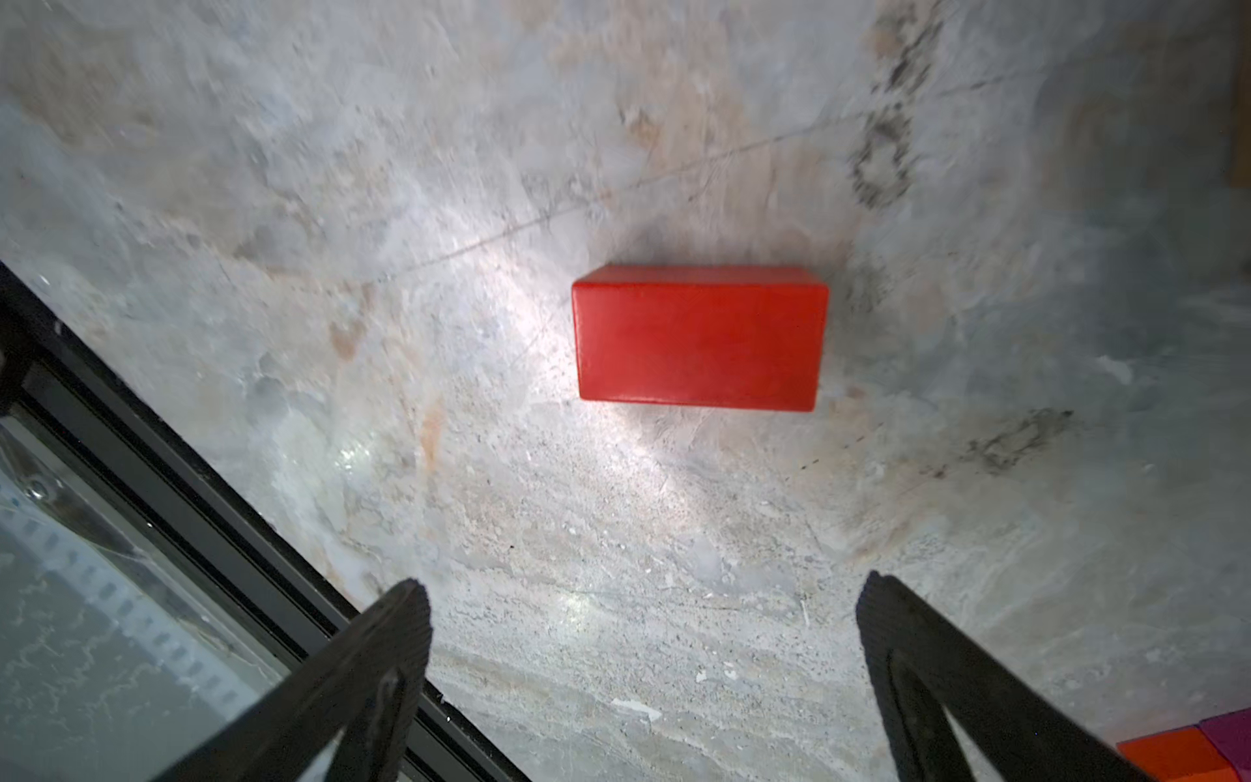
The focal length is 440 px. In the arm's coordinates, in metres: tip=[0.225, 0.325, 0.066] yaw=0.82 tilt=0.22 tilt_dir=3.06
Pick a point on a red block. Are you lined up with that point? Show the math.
Red block: at (700, 337)
Where the gripper would land: (663, 489)
Offset right in the image ~ 0.011 m
Offset up in the image ~ 0.056 m
Image right, in the arm's axes = (cos(yaw), sin(yaw)) = (cos(0.82), sin(0.82)) = (0.682, 0.731)
Image up, in the arm's axes = (-sin(yaw), cos(yaw)) = (-0.731, 0.682)
Move = offset right * image right + offset up * image up = 0.011 * (0.682, 0.731) + 0.056 * (-0.731, 0.682) = (-0.033, 0.046) m
Target = tip + move = (0.225, 0.325) + (-0.033, 0.046) = (0.192, 0.371) m
Distance to move = sqrt((-0.033)**2 + 0.046**2) = 0.057 m
Lined up (within 0.02 m)? 0.057 >= 0.02, so no
